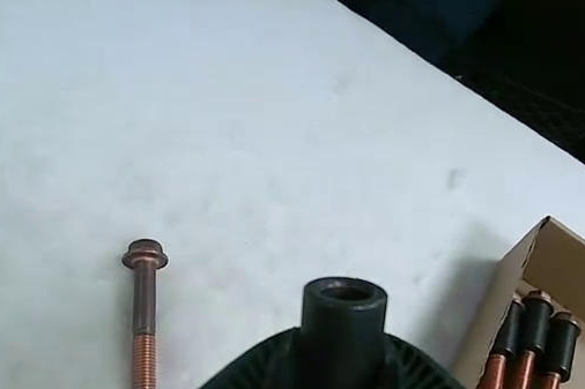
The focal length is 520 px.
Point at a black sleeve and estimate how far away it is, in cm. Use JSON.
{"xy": [339, 363], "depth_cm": 11.8}
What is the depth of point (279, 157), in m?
0.345
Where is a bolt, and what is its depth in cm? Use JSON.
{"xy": [143, 318], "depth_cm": 23.4}
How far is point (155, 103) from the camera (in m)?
0.339
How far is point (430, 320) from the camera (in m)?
0.301
